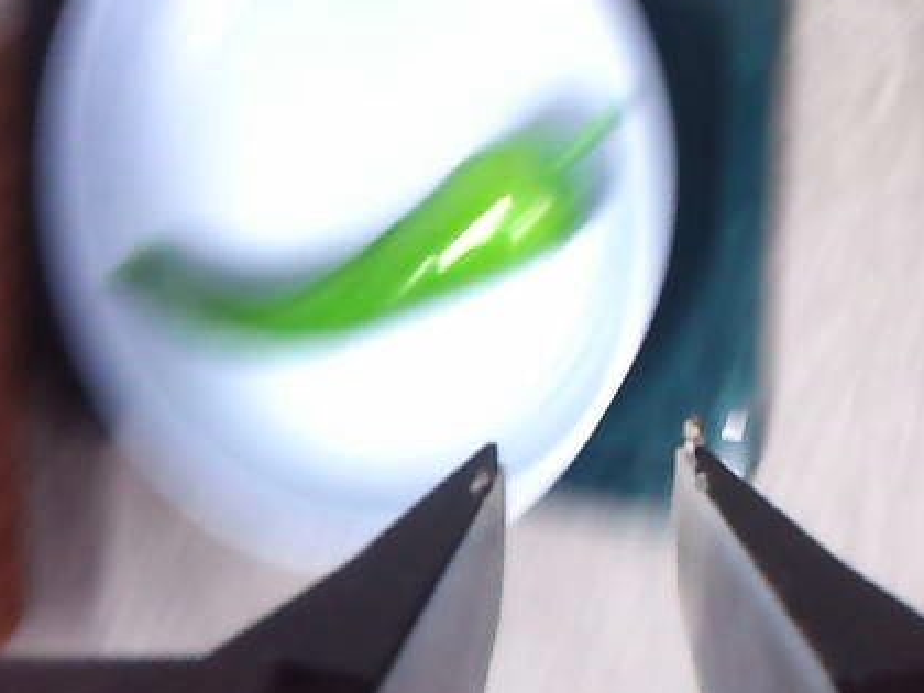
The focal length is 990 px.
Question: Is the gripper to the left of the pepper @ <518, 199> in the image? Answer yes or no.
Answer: No

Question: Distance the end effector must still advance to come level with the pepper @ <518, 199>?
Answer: Close to 4.5 inches.

